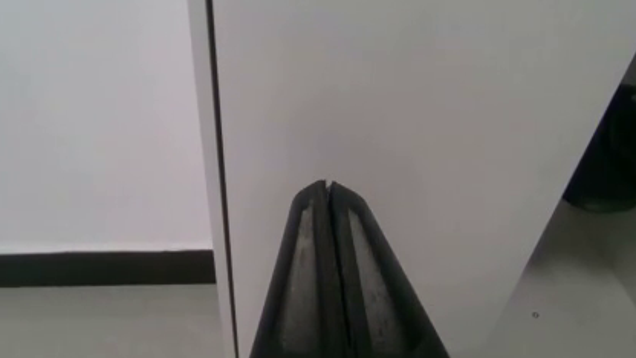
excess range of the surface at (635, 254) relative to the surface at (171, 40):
10.2 centimeters
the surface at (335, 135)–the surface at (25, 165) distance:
54.3 centimeters
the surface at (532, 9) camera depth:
31.0 centimeters
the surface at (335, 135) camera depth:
34.5 centimeters
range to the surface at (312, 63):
31.1 centimeters
